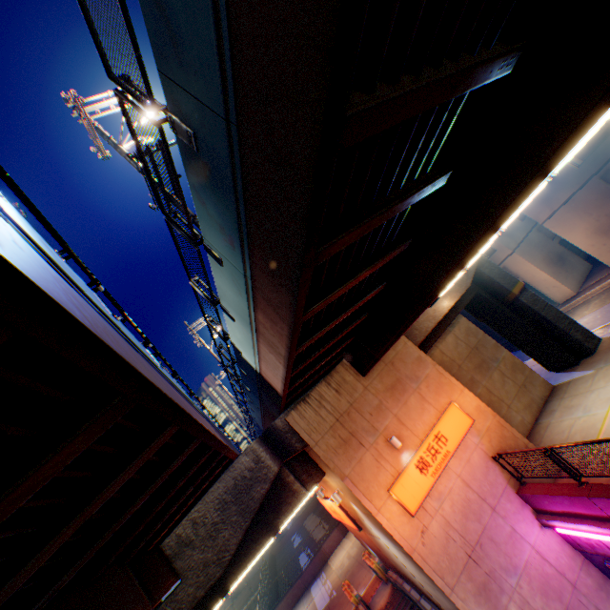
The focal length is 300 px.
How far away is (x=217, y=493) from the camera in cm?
1068

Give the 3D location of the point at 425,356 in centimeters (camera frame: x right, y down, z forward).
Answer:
(541, 233, 1370)

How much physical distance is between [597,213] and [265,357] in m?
26.2

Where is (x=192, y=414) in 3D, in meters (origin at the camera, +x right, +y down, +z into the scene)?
(-1.83, 1.77, 4.94)

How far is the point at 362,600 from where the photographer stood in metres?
15.1

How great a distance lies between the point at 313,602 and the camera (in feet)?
69.9

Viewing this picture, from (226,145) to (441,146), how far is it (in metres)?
3.72

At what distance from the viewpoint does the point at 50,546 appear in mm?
3672

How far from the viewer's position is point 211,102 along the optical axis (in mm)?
3195

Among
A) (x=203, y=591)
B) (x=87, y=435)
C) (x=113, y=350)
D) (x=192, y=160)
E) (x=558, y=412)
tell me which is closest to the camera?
(x=113, y=350)

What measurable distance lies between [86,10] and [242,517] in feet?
41.8

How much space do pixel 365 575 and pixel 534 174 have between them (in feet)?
74.0

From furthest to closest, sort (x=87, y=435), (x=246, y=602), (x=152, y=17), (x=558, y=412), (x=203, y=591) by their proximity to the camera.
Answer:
1. (x=246, y=602)
2. (x=558, y=412)
3. (x=203, y=591)
4. (x=152, y=17)
5. (x=87, y=435)

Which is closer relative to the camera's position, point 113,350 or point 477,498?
point 113,350

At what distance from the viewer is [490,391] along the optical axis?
53.6 feet

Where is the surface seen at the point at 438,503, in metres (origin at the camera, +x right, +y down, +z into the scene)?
(4.78, 7.09, 10.88)

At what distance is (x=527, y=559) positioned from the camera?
33.9 feet

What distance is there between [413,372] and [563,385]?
365 inches

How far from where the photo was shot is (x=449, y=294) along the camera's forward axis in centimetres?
1602

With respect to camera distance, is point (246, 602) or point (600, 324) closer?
point (600, 324)

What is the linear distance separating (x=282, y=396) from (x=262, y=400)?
437 cm

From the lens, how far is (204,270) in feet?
22.6

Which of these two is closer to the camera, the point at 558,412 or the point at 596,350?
the point at 558,412
